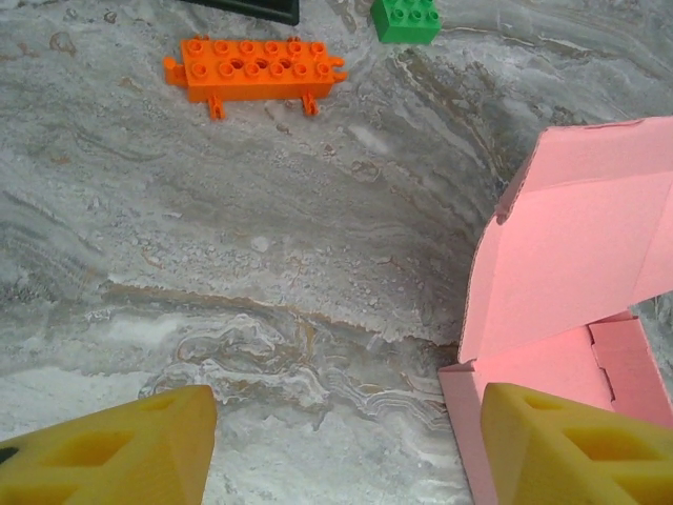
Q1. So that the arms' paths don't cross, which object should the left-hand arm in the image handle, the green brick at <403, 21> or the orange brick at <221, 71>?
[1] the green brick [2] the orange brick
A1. 2

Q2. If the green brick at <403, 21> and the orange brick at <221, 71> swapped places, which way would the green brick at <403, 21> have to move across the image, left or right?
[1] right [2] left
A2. 2

